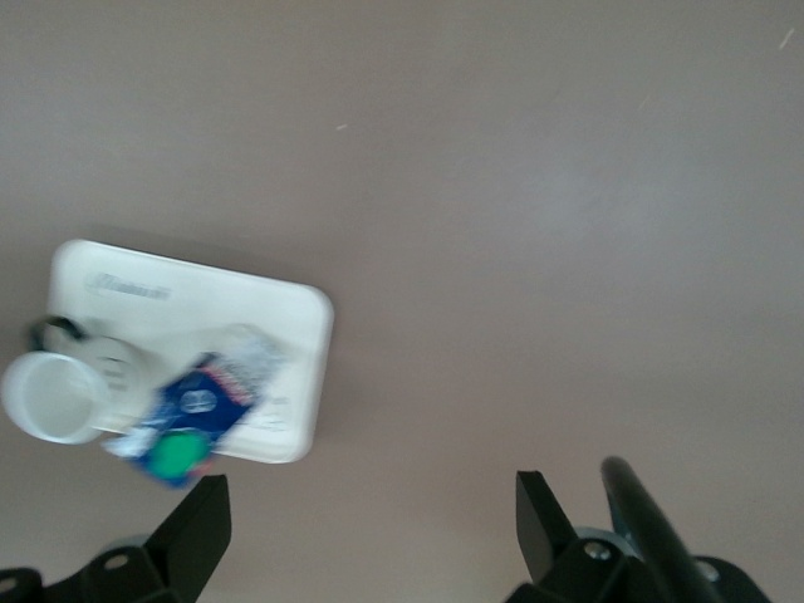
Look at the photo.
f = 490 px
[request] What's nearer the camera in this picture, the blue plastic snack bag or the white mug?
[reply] blue plastic snack bag
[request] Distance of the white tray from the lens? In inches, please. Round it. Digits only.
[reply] 22
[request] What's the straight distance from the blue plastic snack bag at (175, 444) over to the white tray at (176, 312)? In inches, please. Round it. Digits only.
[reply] 9
